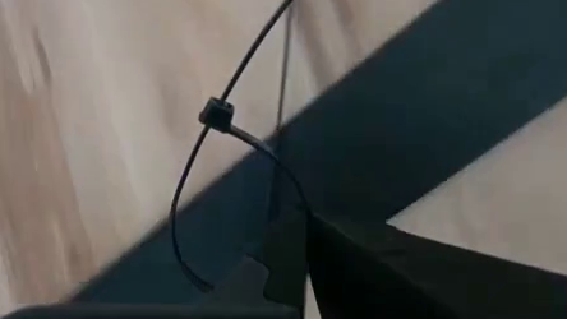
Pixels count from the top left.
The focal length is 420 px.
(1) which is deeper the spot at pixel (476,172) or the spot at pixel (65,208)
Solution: The spot at pixel (65,208).
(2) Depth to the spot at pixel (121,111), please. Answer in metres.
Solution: About 0.181m.
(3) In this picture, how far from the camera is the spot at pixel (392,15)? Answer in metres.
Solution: About 0.153m.
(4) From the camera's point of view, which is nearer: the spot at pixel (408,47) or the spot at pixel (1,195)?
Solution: The spot at pixel (408,47).
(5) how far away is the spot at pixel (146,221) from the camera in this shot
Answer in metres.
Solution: About 0.177m.
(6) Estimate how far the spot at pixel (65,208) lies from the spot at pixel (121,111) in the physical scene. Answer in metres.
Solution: About 0.054m.
